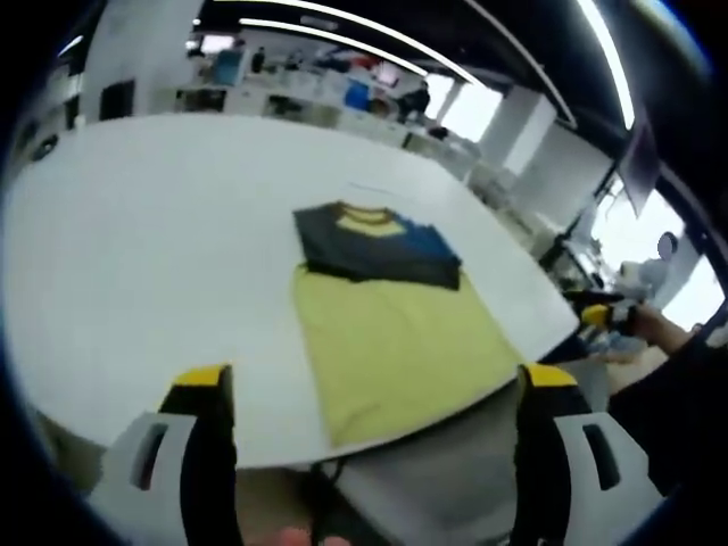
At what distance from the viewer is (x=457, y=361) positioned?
333 mm

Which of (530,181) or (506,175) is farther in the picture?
(530,181)

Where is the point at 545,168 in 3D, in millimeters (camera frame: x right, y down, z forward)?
(3532, -2003, 3722)

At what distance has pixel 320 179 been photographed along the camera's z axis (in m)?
0.59

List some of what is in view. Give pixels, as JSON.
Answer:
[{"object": "table", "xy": [137, 239]}]

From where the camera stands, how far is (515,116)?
3.16 m

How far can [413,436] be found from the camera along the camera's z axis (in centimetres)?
23.6

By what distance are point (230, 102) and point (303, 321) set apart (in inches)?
92.69

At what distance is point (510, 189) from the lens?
348.1 cm

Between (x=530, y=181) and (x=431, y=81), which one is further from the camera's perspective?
(x=431, y=81)

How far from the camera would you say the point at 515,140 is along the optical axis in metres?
3.27

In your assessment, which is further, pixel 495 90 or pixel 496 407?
pixel 495 90

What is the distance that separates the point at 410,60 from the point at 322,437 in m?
7.11

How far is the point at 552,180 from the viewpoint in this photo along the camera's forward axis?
363.6 cm

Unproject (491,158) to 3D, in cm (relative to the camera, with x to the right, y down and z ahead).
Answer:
(219.5, -199.3, 375.6)

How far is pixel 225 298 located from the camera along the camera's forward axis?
261 millimetres

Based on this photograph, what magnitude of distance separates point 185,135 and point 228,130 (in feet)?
0.54

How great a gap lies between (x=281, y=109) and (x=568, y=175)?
5699 millimetres
